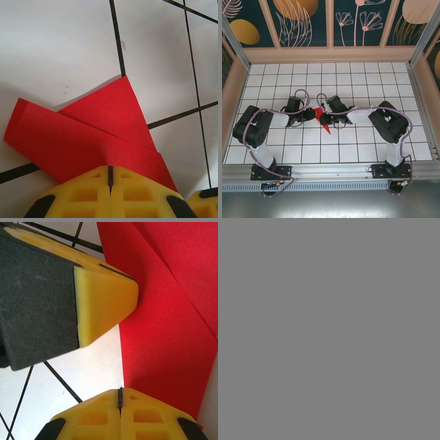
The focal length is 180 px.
Compute the depth of the paper near x=176, y=313 in camera coordinates. In centimetres, please. Number only.
9.0
Sideways move to line up with the paper near x=176, y=313, please. In centimetres, please. Number only. Use signs: + is right.
2.8
